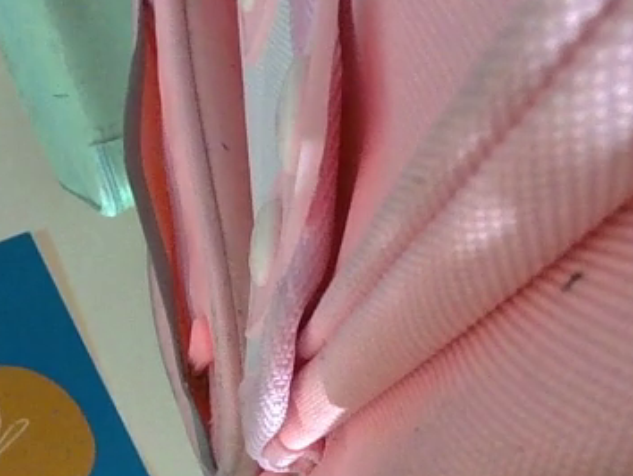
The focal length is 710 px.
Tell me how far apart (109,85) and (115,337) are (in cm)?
36.3

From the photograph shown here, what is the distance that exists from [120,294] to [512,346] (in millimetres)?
725

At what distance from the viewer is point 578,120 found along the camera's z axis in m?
0.049

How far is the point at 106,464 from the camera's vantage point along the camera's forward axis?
2.368 ft

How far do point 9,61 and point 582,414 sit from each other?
63.4cm

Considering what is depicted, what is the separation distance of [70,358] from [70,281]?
0.078m

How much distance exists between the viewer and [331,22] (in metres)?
0.087

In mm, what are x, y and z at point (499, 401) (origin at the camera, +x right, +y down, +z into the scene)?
(16, 15, 61)

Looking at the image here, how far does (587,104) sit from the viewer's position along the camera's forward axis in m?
0.048

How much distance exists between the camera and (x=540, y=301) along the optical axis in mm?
59

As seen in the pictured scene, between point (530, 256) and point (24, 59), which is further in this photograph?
point (24, 59)

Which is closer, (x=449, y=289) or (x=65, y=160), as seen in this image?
(x=449, y=289)

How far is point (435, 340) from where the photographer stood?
0.070 meters

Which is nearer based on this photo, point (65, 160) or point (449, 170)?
point (449, 170)

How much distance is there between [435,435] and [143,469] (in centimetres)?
72.6

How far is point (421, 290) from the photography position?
0.066 metres

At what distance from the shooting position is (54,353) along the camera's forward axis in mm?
720

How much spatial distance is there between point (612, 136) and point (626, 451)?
0.023 m

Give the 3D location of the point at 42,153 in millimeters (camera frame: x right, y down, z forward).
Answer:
(-275, -84, 741)

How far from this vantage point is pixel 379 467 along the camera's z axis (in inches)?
3.22

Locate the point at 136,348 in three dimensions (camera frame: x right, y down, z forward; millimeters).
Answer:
(-188, 117, 748)
